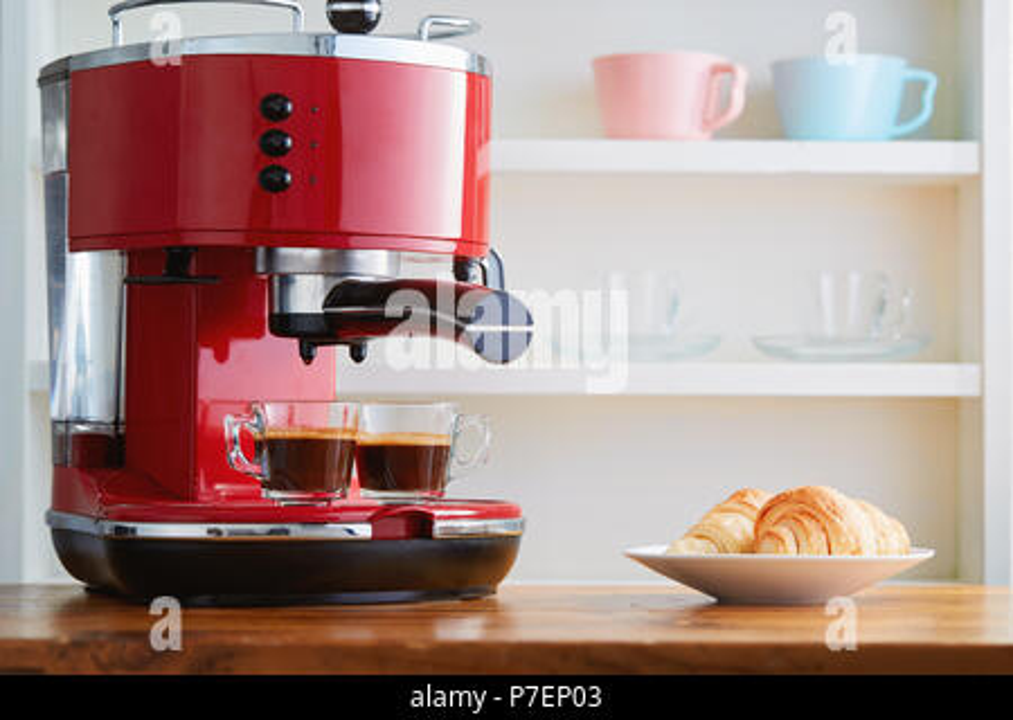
Query: Nearer to camera: the blue cup at (849, 97), or the glass espresso cup at (296, 448)?
A) the glass espresso cup
B) the blue cup
Result: A)
Query: How long is the blue cup at (849, 97) from one end to the other?
A) 0.24 m
B) 0.13 m
Result: B)
Query: Which is the more distant of the pink cup at (667, 93) and the croissant at (816, 525)?
A) the croissant
B) the pink cup
Result: B)
Query: Which is larger when measured along its greatest length, the pink cup at (667, 93) or the white plate at (777, 574)?
A) the pink cup
B) the white plate
Result: B)
Query: How far should the jaws open to grab the glass espresso cup at (296, 448)?
A) 0.24 m
B) 0.13 m
C) 0.07 m
D) 0.44 m
Result: C)
